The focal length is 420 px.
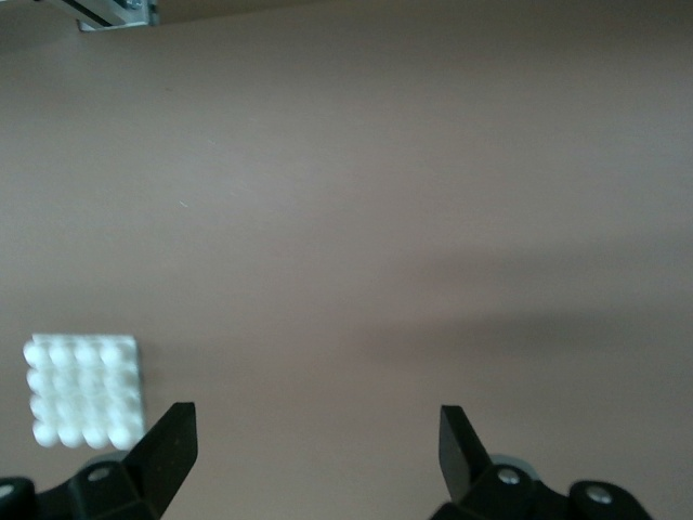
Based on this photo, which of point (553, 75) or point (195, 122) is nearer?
point (553, 75)

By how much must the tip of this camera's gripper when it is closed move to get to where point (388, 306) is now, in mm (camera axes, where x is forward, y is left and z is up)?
(287, -53, 12)

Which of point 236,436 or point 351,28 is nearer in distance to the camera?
point 351,28

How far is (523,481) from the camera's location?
0.101 metres

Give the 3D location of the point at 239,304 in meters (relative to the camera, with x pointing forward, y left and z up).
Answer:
(0.469, 0.122, -0.048)

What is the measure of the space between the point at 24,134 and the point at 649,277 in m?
0.696

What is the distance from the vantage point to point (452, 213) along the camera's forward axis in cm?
43.3

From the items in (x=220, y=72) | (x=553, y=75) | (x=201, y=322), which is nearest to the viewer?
(x=553, y=75)

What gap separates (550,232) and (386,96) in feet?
0.712

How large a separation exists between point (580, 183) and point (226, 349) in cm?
41.6

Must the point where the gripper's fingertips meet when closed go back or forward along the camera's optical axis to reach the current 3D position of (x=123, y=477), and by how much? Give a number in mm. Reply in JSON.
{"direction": "back", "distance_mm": 56}

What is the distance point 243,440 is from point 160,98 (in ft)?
1.300

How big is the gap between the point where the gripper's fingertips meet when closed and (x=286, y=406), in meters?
0.335

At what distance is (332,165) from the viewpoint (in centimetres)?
44.1

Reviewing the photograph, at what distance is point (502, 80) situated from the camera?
0.413 metres

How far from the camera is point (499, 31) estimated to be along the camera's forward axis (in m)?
0.408

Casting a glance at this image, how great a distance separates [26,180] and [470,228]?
50.6cm

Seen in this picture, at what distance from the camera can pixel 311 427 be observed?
476mm

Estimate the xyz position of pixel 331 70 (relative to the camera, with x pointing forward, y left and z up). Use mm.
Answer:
(430, 18, 196)

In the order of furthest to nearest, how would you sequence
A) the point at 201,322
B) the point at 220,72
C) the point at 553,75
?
the point at 201,322 → the point at 220,72 → the point at 553,75

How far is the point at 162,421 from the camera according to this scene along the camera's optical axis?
0.434 ft

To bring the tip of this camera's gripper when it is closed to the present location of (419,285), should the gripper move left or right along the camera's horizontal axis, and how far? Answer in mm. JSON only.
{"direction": "right", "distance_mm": 85}

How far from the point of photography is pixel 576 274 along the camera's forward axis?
1.398ft

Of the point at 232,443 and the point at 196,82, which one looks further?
the point at 232,443

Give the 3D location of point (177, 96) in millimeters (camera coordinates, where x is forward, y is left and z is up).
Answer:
(450, 186, 178)

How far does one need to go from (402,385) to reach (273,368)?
0.145m

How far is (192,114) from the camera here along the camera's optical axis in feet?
1.479
